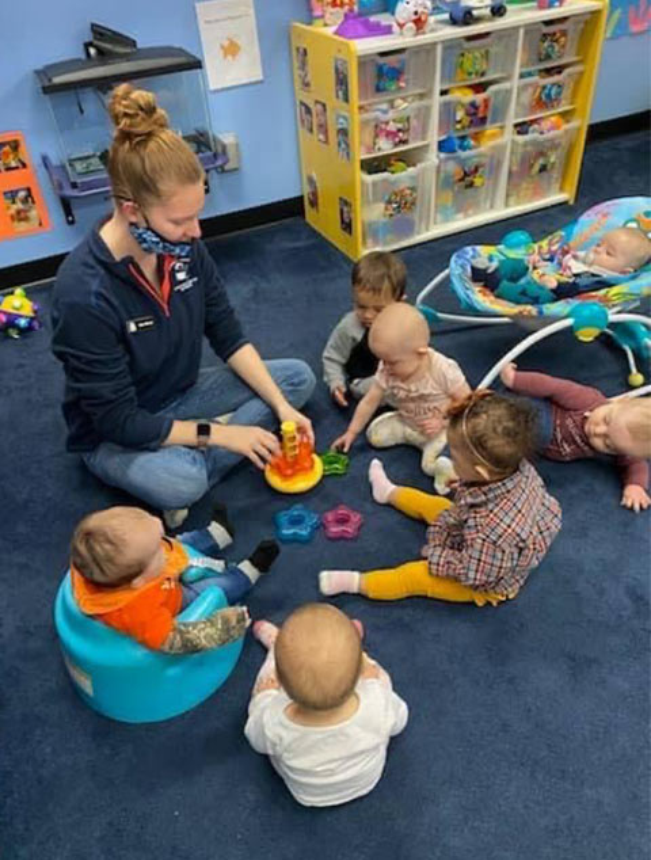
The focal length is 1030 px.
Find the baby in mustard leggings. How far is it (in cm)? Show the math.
Pixel: (476, 517)
Edge pixels: (400, 598), (533, 417)
Apparent size = √((533 − 400)² + (598 − 417)²) = 225 px
Real size ≈ 46.9 cm
Depth = focal length × real size ÷ apparent size = 1030 × 46.9 ÷ 225 = 214.7 cm
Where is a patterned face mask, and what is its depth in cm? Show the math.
Pixel: (159, 243)
Edge pixels: (129, 231), (190, 254)
Apparent size = √((190 − 129)² + (254 − 231)²) = 65 px
Real size ≈ 13.4 cm
Depth = focal length × real size ÷ apparent size = 1030 × 13.4 ÷ 65 = 212.3 cm
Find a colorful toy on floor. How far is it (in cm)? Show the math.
Pixel: (294, 463)
Edge pixels: (293, 491), (294, 423)
Apparent size = √((294 − 293)² + (491 − 423)²) = 68 px
Real size ≈ 16.8 cm
Depth = focal length × real size ÷ apparent size = 1030 × 16.8 ÷ 68 = 254.5 cm
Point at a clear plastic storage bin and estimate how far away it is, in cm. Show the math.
Pixel: (396, 205)
Edge pixels: (365, 247), (430, 159)
Apparent size = √((430 − 365)² + (247 − 159)²) = 109 px
Real size ≈ 36.6 cm
Depth = focal length × real size ÷ apparent size = 1030 × 36.6 ÷ 109 = 345.9 cm
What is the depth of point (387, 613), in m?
2.284
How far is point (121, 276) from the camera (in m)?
2.197
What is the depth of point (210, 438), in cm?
237.1
